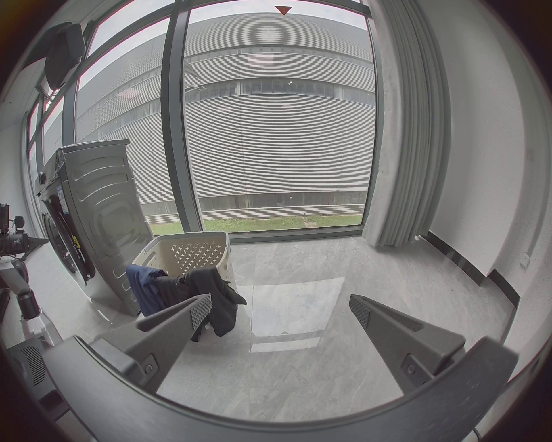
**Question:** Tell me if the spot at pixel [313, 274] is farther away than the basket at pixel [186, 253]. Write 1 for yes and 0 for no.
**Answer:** 1

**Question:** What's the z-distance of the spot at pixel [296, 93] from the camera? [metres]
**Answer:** I'd estimate 0.804 metres.

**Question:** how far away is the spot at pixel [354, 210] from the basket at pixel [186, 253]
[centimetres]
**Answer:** roughly 127.8 centimetres

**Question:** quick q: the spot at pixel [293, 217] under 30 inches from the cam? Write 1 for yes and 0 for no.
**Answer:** 0

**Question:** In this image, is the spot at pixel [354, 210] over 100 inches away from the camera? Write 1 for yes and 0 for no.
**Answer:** 0

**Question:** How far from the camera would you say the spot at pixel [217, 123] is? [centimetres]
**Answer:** Looks like 85.3 centimetres.

